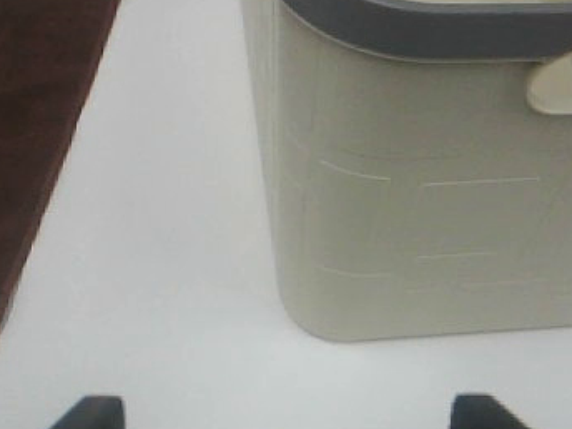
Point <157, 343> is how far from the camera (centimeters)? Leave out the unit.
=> 40.3
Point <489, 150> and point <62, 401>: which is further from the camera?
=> point <62, 401>
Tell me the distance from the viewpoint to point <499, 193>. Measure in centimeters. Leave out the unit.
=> 32.2
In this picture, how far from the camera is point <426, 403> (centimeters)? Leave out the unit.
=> 39.0
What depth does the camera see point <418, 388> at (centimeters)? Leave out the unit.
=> 39.5
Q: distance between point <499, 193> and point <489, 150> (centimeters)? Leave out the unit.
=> 3.0
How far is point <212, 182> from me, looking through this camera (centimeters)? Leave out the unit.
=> 47.2
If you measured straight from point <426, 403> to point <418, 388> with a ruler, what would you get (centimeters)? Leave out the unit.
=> 0.8
